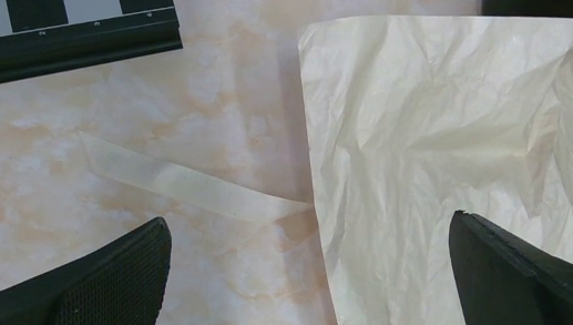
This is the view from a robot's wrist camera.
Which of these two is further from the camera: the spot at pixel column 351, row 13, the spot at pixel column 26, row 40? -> The spot at pixel column 351, row 13 is the more distant one.
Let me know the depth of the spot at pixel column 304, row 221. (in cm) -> Its depth is about 36.5 cm.
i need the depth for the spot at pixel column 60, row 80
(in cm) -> Roughly 36.3 cm from the viewpoint.
